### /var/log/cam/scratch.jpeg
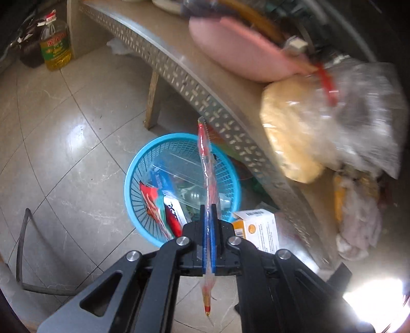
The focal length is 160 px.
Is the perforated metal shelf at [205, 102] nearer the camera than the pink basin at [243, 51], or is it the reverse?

pink basin

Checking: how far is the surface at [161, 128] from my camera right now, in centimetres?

55.1

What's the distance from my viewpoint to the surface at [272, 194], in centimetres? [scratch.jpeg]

25.7

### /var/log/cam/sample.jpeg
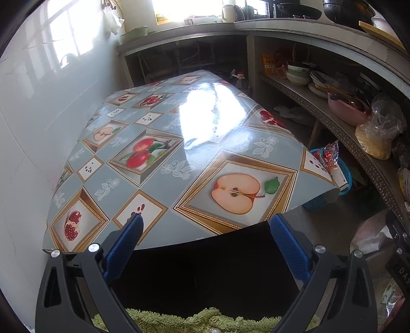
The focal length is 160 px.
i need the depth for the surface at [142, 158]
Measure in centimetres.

29.1

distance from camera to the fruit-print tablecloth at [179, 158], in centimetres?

27.5

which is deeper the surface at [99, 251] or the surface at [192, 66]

surface at [192, 66]

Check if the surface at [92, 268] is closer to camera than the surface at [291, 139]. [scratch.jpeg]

No.

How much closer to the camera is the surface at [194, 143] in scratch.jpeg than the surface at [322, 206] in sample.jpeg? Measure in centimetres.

21.7

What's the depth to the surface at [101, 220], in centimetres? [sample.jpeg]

20.8

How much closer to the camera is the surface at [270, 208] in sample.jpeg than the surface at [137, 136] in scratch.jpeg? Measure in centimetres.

31.8

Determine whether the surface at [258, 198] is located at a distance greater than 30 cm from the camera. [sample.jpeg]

No.

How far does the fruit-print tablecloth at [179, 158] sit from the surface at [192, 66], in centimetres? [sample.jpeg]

146.7

